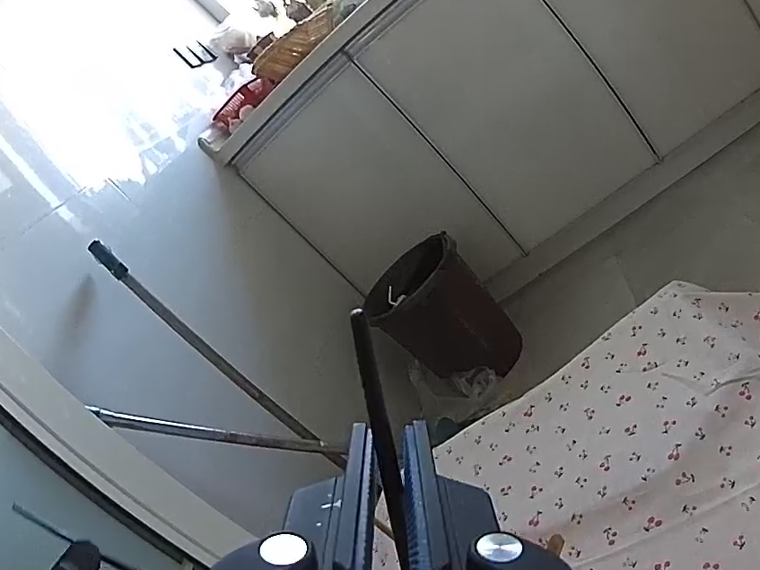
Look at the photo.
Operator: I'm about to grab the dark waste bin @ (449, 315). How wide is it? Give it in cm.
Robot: Looks like 21.8 centimeters.
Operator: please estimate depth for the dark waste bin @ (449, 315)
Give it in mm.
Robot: 1125 millimeters.
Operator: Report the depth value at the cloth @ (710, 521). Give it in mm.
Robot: Looks like 367 millimeters.
